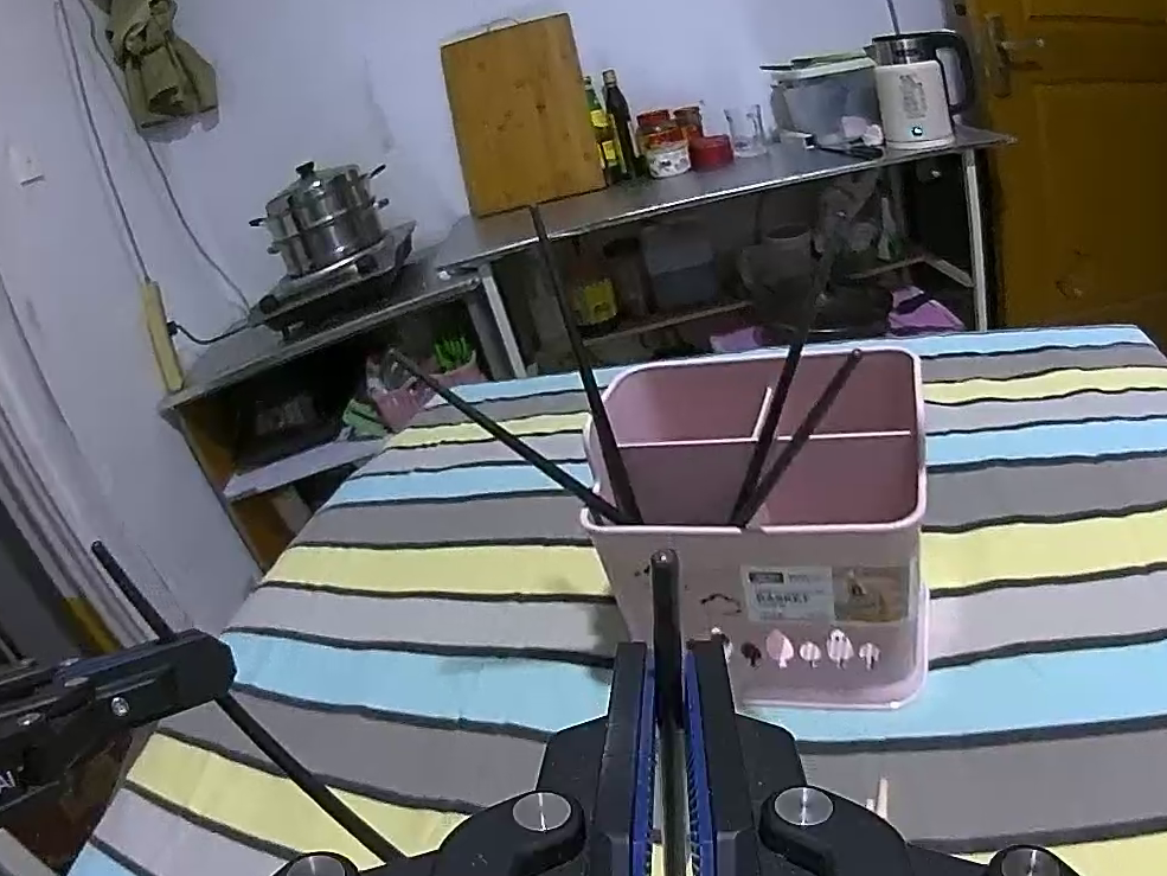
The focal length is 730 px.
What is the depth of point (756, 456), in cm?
31.2
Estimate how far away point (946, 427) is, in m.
0.491
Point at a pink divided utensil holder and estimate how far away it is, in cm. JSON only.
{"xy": [814, 594], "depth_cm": 29.4}
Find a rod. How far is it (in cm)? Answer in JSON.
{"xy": [596, 407], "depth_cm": 32.6}
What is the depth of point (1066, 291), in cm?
156.7
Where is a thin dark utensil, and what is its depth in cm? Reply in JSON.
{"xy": [807, 428], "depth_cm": 30.6}
